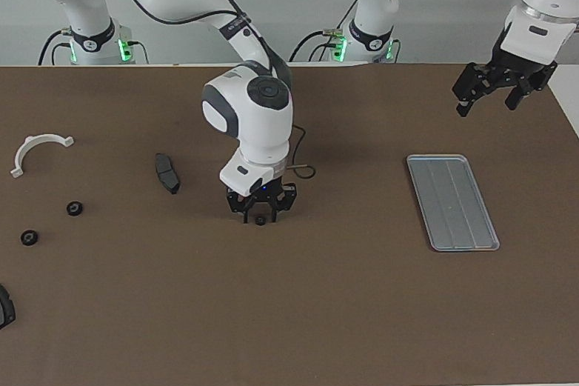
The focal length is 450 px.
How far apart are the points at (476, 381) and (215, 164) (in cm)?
65.5
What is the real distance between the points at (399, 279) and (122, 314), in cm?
54.2
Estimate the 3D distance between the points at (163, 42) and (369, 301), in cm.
144.4
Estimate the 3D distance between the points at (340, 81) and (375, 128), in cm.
17.7
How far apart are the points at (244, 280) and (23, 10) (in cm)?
149.6
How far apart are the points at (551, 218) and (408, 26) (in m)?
1.181
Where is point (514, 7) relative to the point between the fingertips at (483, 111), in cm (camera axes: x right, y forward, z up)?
-4.2, -15.4, 12.8
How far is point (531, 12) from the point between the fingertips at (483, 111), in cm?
21.1
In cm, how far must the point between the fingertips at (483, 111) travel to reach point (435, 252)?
31.8
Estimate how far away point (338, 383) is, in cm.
79.0
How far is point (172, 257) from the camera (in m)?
0.921
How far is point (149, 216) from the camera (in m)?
0.973
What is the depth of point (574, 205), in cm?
101.5
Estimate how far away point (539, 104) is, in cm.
118.3
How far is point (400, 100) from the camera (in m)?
1.178
